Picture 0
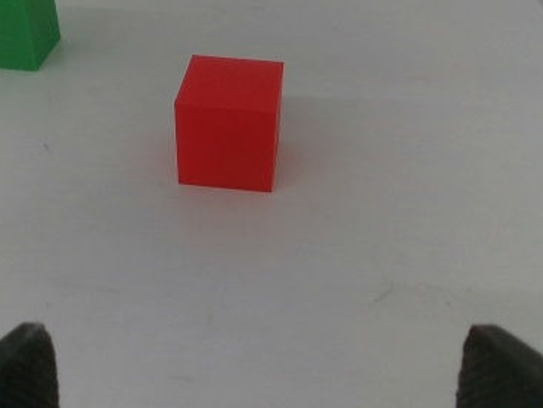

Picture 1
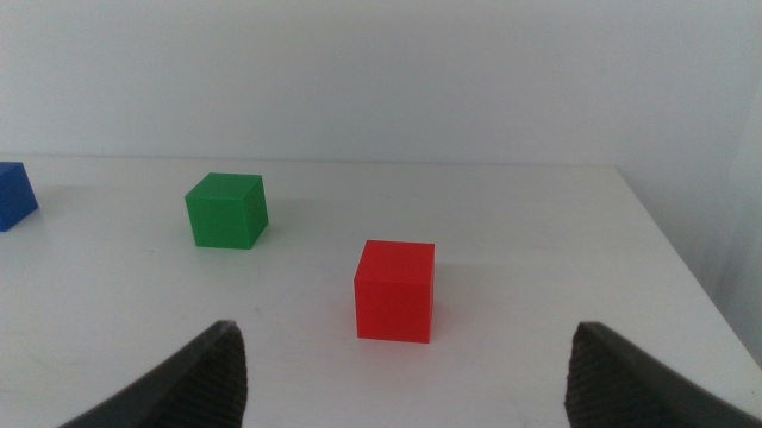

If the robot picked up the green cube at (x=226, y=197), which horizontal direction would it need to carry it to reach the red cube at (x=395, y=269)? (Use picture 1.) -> Right
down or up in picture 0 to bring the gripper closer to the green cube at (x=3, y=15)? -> Up
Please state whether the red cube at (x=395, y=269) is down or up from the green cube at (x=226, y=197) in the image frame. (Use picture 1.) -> Down
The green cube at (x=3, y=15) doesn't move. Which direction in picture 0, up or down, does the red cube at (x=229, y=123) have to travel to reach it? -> Up
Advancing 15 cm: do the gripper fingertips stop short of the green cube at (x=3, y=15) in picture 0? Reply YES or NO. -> YES
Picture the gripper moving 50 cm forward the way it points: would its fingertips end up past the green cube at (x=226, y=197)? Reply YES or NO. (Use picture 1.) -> YES
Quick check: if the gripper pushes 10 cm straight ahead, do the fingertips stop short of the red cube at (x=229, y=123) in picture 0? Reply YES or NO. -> YES
